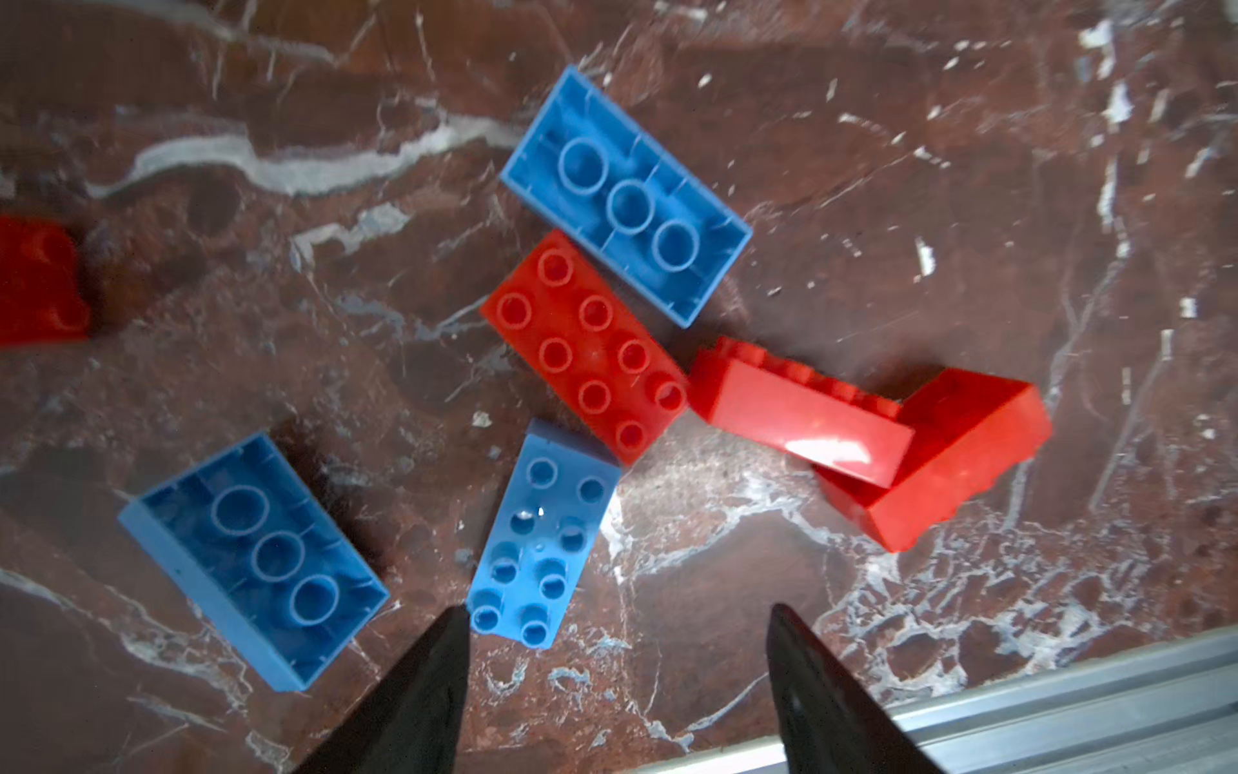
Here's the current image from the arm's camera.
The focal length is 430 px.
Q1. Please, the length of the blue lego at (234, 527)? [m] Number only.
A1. 0.063

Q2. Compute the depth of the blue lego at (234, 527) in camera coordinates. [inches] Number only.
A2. 4.9

